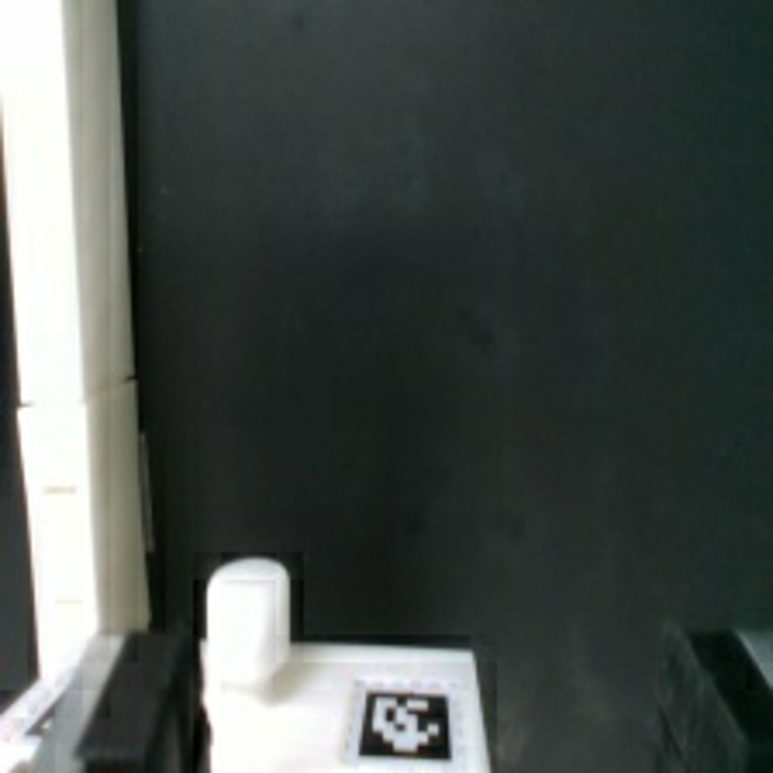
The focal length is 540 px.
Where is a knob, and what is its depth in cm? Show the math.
Position in the image: (250, 622)
Opposite edges: (205, 622), (288, 622)
Span in the image = 288 - 205 = 83 px
Real span ≈ 2.0 cm
Distance from the camera = focal length * real span / span in the image = 540 * 2.0 / 83 = 13.0 cm
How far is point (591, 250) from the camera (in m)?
0.18
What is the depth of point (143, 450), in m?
0.20
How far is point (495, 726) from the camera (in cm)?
19.9
